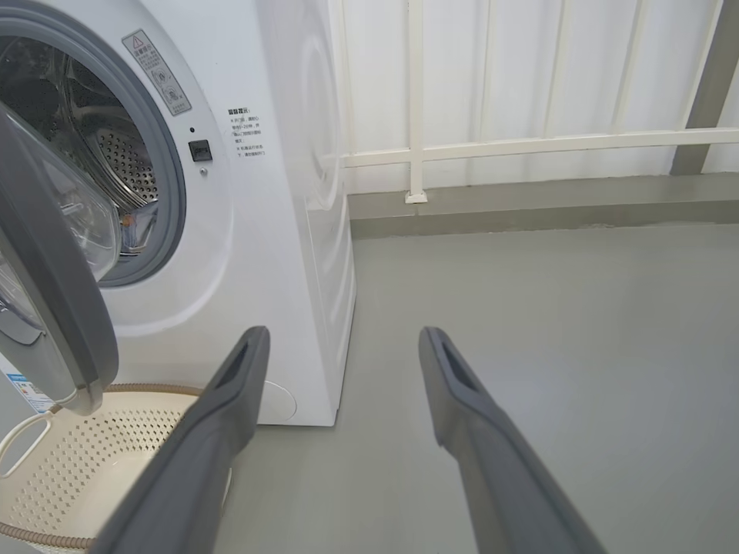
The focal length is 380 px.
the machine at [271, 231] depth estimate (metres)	0.391
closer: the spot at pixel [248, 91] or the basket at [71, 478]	spot at pixel [248, 91]
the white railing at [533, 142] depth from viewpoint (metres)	1.068
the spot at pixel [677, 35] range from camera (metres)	0.962
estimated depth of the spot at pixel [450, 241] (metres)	1.087
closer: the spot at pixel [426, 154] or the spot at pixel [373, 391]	spot at pixel [373, 391]
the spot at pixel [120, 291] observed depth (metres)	0.468
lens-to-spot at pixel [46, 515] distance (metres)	0.449
